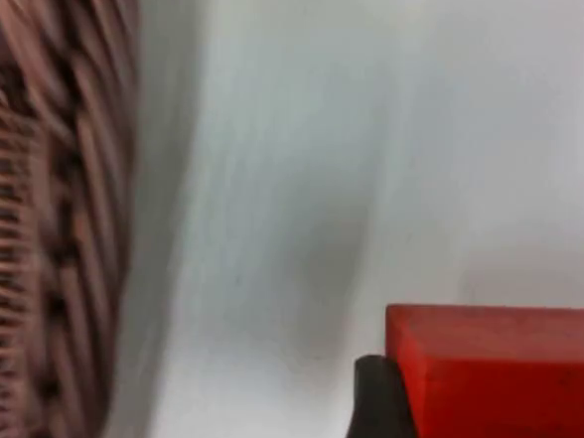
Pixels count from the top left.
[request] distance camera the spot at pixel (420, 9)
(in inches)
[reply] Approx. 6.5 inches.
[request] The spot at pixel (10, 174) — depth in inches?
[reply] Approx. 6.0 inches.
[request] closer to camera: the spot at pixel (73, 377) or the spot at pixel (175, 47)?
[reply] The spot at pixel (73, 377).
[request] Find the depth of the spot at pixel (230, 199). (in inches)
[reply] Approx. 6.6 inches.
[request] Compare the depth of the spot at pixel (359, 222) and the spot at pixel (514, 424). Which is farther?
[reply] The spot at pixel (359, 222).
